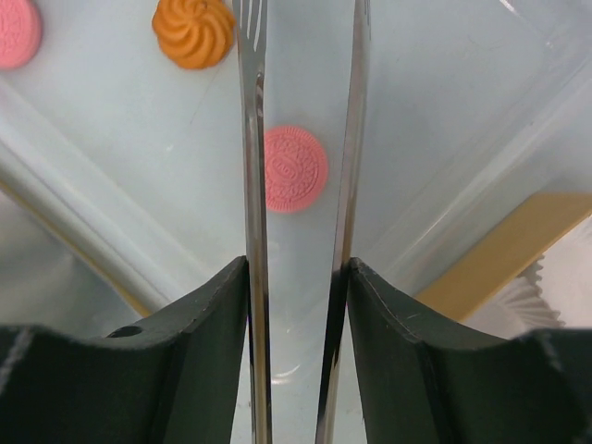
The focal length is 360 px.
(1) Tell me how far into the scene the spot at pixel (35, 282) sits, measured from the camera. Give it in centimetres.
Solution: Around 21.0 cm.
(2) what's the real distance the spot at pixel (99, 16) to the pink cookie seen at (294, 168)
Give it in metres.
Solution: Around 0.135 m.
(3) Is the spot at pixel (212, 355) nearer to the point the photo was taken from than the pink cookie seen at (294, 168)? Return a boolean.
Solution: True
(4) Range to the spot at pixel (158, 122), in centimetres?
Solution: Around 19.8 cm.
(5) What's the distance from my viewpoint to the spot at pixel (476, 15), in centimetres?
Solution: Around 18.4 cm.
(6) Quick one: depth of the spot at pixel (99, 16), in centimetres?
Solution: Around 19.4 cm.
